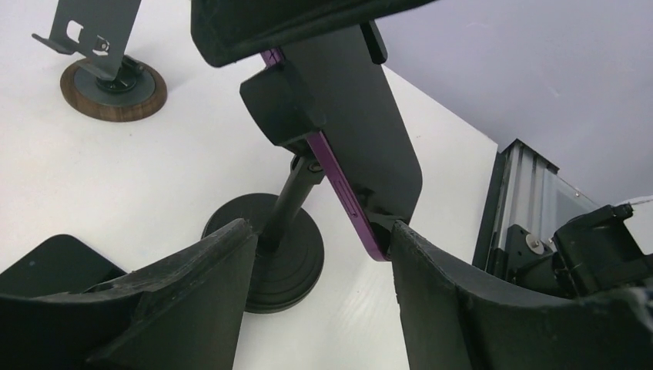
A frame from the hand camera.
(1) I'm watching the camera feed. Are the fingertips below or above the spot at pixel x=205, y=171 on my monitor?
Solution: below
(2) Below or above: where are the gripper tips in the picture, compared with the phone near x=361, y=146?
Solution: below
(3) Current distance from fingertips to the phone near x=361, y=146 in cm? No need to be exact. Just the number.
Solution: 4
